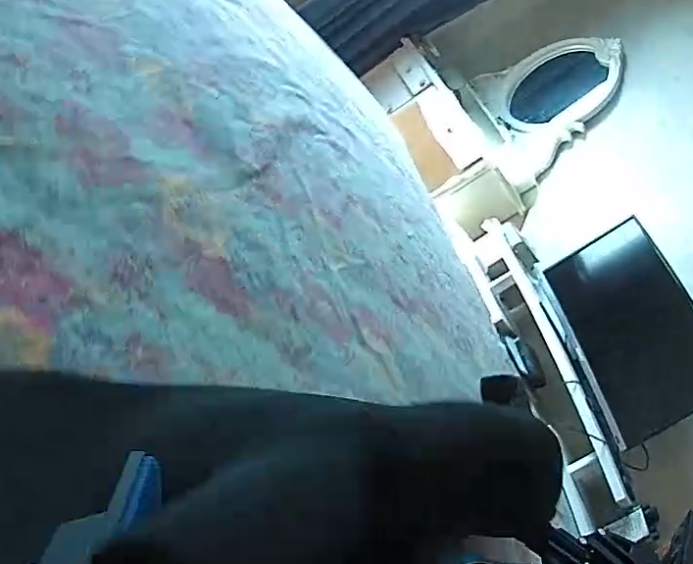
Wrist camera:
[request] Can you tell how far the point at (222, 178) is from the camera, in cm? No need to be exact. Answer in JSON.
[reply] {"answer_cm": 51}
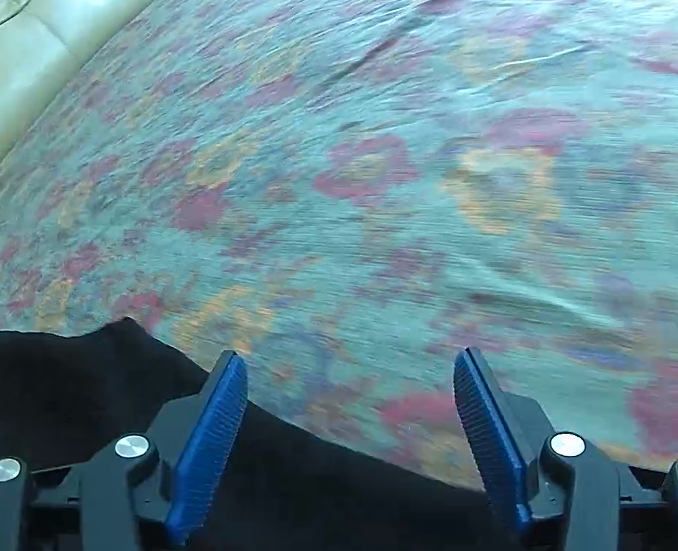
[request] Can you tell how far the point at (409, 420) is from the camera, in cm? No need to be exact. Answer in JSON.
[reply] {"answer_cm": 20}
